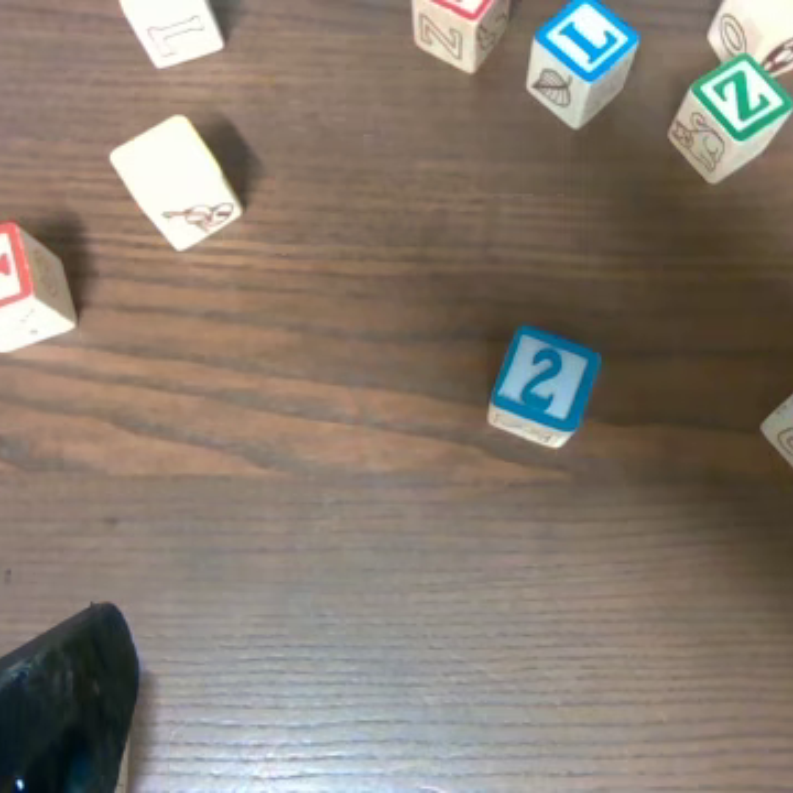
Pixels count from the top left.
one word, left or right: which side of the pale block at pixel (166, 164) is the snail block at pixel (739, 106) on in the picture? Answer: right
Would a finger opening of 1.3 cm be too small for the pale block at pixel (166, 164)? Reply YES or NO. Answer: YES
